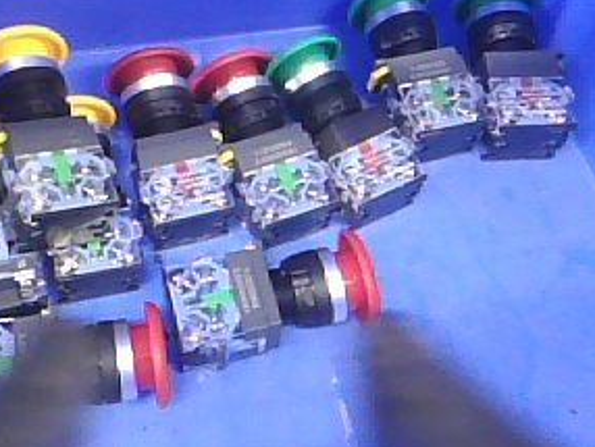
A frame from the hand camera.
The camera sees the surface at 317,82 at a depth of 17 inches.
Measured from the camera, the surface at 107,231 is 15 inches away.
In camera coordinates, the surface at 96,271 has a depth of 15 inches.
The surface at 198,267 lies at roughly 15 inches from the camera.
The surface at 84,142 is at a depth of 14 inches.
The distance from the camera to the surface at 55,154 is 14 inches.
